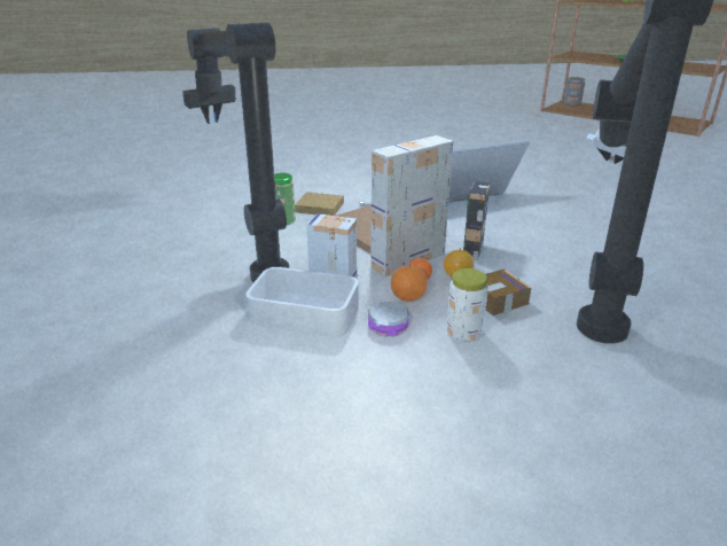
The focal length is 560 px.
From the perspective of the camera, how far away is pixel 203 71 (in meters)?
1.446

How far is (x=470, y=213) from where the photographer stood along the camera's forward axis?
53.95 inches

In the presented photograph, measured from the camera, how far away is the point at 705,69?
2.363 metres

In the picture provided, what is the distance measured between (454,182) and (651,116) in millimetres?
774

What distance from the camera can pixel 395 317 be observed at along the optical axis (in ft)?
3.752

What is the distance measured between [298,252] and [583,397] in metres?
0.774

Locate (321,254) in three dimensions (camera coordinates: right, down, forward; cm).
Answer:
(-9.3, -4.2, 123.1)

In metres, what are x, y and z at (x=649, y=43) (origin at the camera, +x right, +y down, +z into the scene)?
(0.469, -0.377, 0.911)

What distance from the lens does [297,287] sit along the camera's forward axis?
126.9 cm

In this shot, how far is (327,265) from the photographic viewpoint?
1241 millimetres

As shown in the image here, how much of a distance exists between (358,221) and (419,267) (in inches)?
13.35

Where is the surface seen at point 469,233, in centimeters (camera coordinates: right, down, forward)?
(26.4, -9.9, 139.6)

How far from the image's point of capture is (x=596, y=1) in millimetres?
2502

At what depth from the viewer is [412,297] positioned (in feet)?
4.024

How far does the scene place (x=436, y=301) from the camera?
4.136ft

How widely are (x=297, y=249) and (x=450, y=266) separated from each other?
1.358ft

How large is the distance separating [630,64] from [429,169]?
461mm

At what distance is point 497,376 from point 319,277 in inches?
17.23
